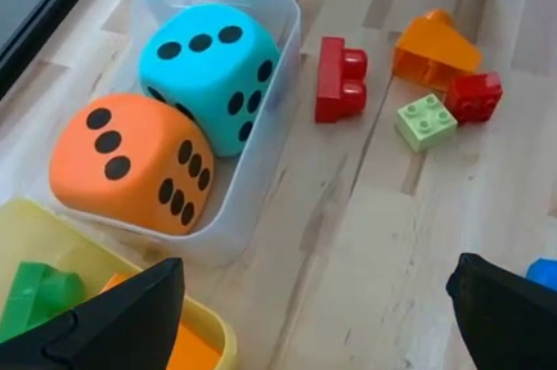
<question>Going 10 centimetres along the direction the fingers point: short of the red block at column 344, row 62 still?</question>
<answer>yes</answer>
<question>Robot, how far are your fingertips from the orange block at column 435, row 54?</question>
<answer>26.8 centimetres</answer>
<question>Distance and direction, both horizontal and vertical, from the gripper's aim to the red block at column 344, row 62?</question>
<answer>right 4.2 centimetres / up 4.6 centimetres</answer>
